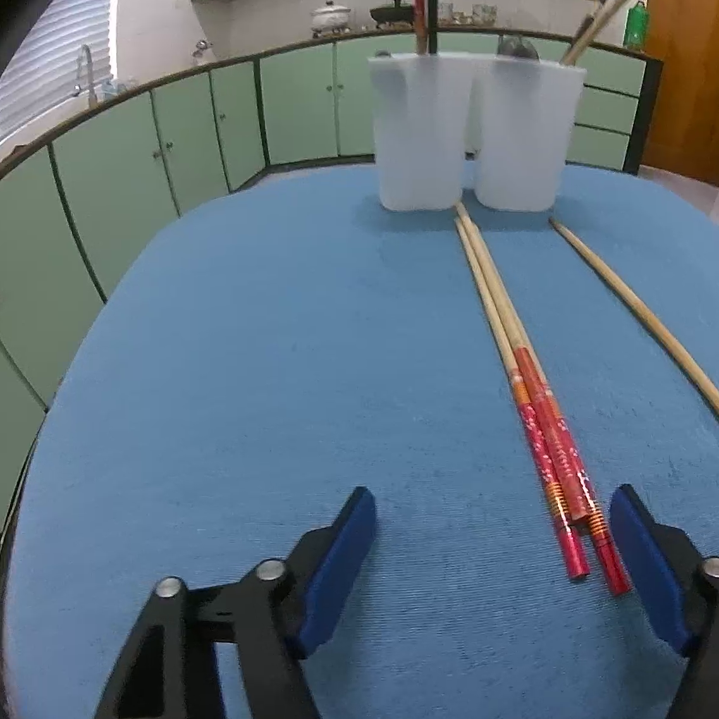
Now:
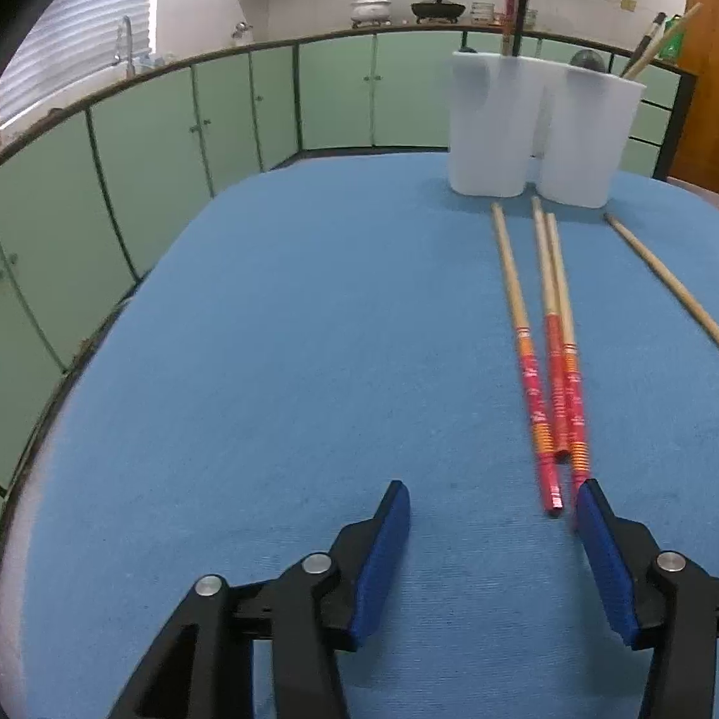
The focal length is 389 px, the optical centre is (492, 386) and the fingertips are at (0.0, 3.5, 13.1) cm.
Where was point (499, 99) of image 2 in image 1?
[421, 102]
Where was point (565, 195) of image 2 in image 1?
[505, 200]
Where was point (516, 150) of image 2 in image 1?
[448, 154]
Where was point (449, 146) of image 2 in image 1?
[375, 157]
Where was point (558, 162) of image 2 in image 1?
[494, 163]
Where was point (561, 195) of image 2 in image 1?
[501, 201]
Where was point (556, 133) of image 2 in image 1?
[488, 131]
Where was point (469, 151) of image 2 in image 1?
[396, 161]
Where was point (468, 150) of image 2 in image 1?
[395, 159]
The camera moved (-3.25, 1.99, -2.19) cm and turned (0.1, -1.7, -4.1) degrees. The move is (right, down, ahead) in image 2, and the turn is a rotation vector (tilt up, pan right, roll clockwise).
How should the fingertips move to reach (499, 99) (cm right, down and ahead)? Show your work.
Match in image 1: (421, 102)
Lens distortion: too large to triangulate
Estimated depth ≈ 22.4 cm
Right of the camera ≈ 0.6 cm
Down from the camera ≈ -20.7 cm
From the fingertips = (right, down, depth) − fingertips = (0.6, -20.7, 22.4) − (0.0, 3.5, 13.1) = (0.6, -24.2, 9.3) cm
Between the fingers? no
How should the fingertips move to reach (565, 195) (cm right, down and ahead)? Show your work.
Match in image 1: (505, 200)
Lens distortion: too large to triangulate
Estimated depth ≈ 29.6 cm
Right of the camera ≈ 6.2 cm
Down from the camera ≈ -16.2 cm
From the fingertips = (right, down, depth) − fingertips = (6.2, -16.2, 29.6) − (0.0, 3.5, 13.1) = (6.2, -19.7, 16.5) cm
Between the fingers? no
